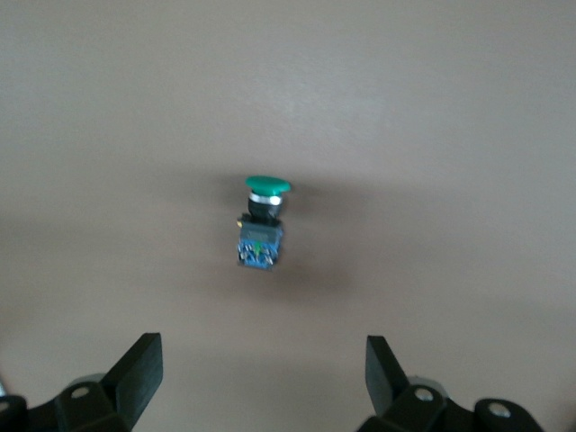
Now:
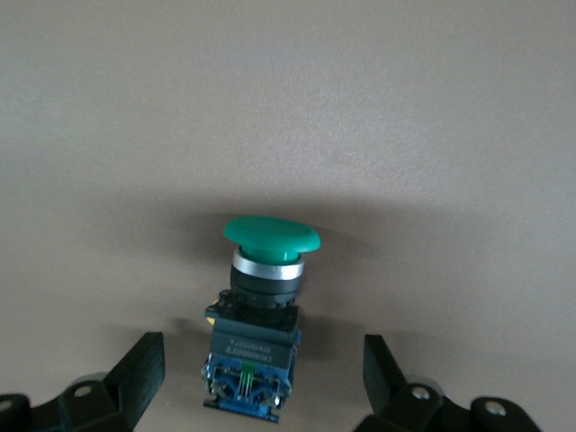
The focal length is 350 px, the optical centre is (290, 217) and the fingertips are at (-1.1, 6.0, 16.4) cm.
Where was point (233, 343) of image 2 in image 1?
[250, 233]
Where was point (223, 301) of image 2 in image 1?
[244, 216]
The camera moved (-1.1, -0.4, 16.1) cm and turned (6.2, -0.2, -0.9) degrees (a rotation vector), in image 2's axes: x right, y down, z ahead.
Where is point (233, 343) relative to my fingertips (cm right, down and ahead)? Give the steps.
Same point in image 1: (250, 233)
Lens distortion: small
With the camera's turn undone = (250, 233) rotated by (-6.2, 0.2, 0.9) degrees = (250, 271)
Shift in y = 271 - 343 = -72 px
Pixels from centre = 271 - 217 = 54 px
Depth = (focal length · move down - pixels from centre · move ahead) / shift = (350 · (-0.4) - 54 · 16.1) / (-72) = (-140 - 869.4) / (-72) = -1009.4 / (-72) = 14.0 cm
Right of the camera = (x - centre x) · depth / focal length = (233 - 290) · 14.0 / 350 = -2.3 cm
Down from the camera = (y - centre y) · depth / focal length = (343 - 217) · 14.0 / 350 = 5.0 cm
Offset = (right, down, depth) - fingertips = (-2.3, 5.0, 14.0) - (-1.1, 6.0, 16.4) = (-1.2, -1.0, -2.4) cm
Is that point where the fingertips would close? maybe
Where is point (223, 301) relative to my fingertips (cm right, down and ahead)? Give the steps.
Same point in image 1: (244, 216)
Lens distortion: small
With the camera's turn undone = (244, 216) rotated by (-6.2, 0.2, 0.9) degrees = (245, 253)
Shift in y = 253 - 301 = -48 px
Pixels from centre = 253 - 217 = 36 px
Depth = (focal length · move down - pixels from centre · move ahead) / shift = (350 · (-0.4) - 36 · 16.1) / (-48) = (-140 - 579.6) / (-48) = -719.6 / (-48) = 15.0 cm
Right of the camera = (x - centre x) · depth / focal length = (223 - 290) · 15.0 / 350 = -2.9 cm
Down from the camera = (y - centre y) · depth / focal length = (301 - 217) · 15.0 / 350 = 3.6 cm
Offset = (right, down, depth) - fingertips = (-2.9, 3.6, 15.0) - (-1.1, 6.0, 16.4) = (-1.8, -2.4, -1.4) cm
Is that point where the fingertips would close? no
